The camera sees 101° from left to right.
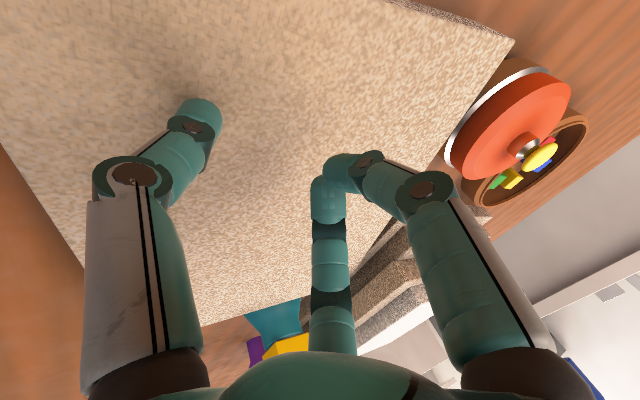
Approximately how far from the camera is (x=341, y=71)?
0.148m

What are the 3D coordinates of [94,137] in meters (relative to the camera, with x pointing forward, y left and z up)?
(0.124, 0.104, 0.029)

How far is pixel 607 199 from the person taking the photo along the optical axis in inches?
37.03

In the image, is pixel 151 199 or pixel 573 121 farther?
pixel 573 121

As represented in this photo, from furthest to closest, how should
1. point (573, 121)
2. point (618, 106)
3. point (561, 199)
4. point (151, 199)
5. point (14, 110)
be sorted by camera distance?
1. point (561, 199)
2. point (618, 106)
3. point (573, 121)
4. point (14, 110)
5. point (151, 199)

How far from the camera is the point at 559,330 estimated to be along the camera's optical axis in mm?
1820

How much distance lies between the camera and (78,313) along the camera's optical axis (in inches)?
11.08

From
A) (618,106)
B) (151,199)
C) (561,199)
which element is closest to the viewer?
(151,199)

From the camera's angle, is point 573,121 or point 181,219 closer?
point 181,219

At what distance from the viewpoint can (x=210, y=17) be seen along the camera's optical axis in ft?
0.353

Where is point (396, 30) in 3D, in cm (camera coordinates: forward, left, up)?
(14.3, -4.1, 9.1)

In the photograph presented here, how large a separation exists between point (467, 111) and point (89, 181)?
0.914 feet

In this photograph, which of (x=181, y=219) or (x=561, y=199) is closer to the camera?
(x=181, y=219)

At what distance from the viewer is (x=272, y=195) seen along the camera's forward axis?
20.2 cm

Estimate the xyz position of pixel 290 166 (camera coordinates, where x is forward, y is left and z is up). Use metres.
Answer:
(0.187, 0.021, 0.023)

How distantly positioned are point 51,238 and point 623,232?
142.3cm

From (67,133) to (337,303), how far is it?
14.1cm

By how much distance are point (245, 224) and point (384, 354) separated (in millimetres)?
1750

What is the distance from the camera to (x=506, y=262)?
1177mm

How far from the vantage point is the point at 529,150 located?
0.793 ft

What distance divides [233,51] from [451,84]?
0.150 metres

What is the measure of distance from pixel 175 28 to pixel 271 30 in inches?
1.53

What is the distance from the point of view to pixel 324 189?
0.438ft
